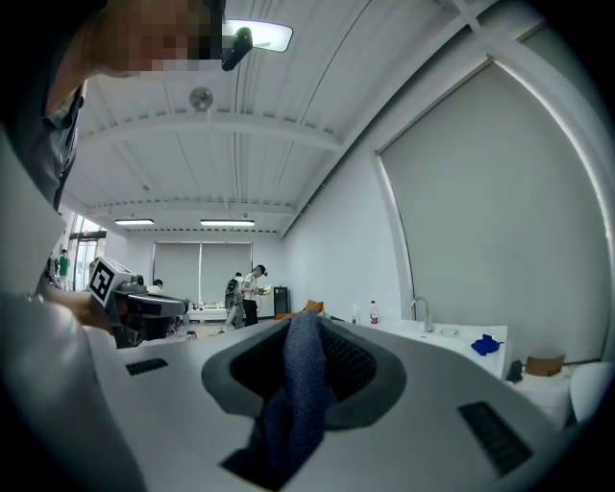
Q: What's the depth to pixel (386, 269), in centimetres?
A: 119
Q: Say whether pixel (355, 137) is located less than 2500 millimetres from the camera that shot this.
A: yep
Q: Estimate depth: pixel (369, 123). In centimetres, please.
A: 129
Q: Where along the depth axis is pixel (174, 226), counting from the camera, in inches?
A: 134
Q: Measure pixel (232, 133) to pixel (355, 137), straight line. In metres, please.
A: 1.42
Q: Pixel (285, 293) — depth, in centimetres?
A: 400
